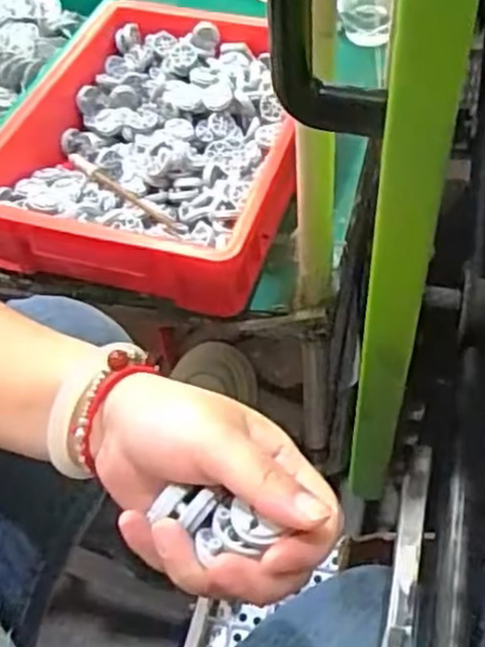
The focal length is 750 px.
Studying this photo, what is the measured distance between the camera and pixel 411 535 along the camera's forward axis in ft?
1.411

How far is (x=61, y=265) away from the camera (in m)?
0.685

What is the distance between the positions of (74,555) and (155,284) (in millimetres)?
835

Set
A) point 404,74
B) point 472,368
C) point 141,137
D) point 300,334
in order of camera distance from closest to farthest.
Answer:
point 404,74 < point 472,368 < point 300,334 < point 141,137

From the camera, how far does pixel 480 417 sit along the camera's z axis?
47.5cm

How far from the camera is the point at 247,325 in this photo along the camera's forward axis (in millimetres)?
649

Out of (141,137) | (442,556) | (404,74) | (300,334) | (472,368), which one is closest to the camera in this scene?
(404,74)

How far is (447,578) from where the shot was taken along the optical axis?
400 millimetres

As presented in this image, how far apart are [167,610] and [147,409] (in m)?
1.018

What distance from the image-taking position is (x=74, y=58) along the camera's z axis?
2.575 feet

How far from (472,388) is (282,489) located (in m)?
0.227

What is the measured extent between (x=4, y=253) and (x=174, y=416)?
429mm

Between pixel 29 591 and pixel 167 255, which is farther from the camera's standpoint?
pixel 167 255

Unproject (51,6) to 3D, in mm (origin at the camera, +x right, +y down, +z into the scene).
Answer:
(-230, -381, 883)

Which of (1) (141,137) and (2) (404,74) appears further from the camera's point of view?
(1) (141,137)

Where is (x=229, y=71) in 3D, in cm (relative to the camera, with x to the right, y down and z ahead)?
(-1.4, -26.5, 76.9)

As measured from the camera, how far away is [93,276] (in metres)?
0.669

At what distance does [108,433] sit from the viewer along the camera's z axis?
346mm

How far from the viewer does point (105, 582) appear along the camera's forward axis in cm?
130.0

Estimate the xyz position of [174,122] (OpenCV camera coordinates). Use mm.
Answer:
(-70, -205, 750)

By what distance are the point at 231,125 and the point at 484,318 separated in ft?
1.219
